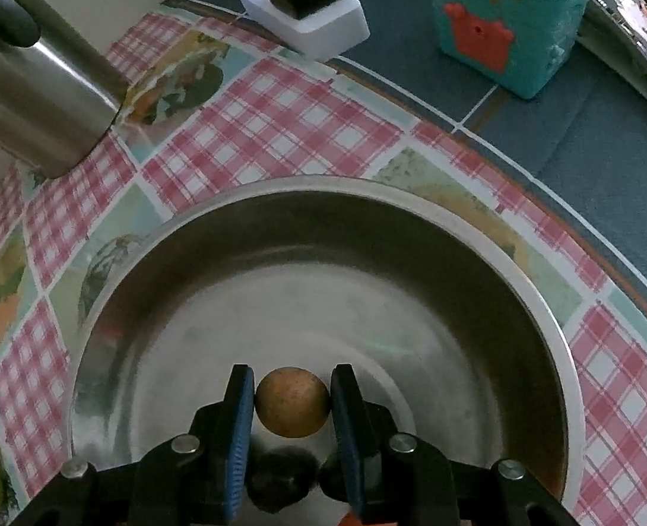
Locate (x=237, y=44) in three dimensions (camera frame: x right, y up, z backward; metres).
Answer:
(-0.062, 0.171, -0.241)

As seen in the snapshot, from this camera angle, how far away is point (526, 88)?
0.527 ft

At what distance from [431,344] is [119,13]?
1.494ft

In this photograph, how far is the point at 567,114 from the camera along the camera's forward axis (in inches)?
6.29

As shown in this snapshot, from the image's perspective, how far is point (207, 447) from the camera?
0.074m

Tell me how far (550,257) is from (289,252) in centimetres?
12.0

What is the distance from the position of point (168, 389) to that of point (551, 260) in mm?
195

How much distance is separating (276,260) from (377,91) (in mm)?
115

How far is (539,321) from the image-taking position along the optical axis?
10.6cm

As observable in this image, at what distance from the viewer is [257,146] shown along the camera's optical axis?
0.655 feet

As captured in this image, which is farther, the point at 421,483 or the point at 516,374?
the point at 516,374

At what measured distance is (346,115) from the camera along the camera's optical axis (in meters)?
0.192

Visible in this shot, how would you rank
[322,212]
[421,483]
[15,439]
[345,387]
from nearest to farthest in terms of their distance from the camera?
[421,483] < [345,387] < [322,212] < [15,439]

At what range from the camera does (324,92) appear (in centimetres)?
20.1

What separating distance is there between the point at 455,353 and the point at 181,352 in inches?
5.11

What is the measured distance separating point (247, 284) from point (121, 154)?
163mm

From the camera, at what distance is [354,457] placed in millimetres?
75

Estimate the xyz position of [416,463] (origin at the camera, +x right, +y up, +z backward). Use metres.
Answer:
(0.021, -0.043, -0.069)

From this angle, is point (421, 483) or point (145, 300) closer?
point (421, 483)

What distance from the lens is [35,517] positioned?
4.0 cm

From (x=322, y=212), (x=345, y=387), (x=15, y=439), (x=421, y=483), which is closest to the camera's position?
(x=421, y=483)

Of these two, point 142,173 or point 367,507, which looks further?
point 142,173

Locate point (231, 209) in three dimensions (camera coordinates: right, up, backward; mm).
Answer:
(-40, 24, -154)
